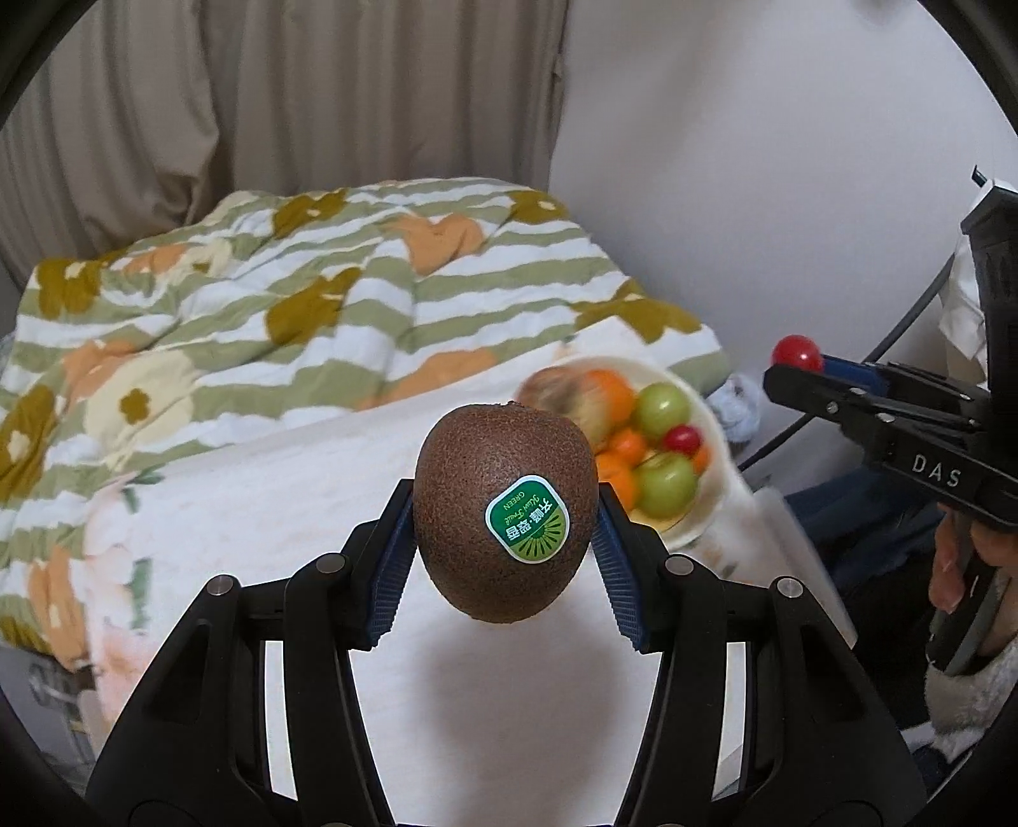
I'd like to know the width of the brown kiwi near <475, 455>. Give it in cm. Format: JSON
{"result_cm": 4.7}
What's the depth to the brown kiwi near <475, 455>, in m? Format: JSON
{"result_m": 0.093}
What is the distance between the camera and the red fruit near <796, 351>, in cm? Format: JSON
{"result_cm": 14.4}
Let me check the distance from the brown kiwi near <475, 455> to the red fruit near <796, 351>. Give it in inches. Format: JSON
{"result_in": 6.0}
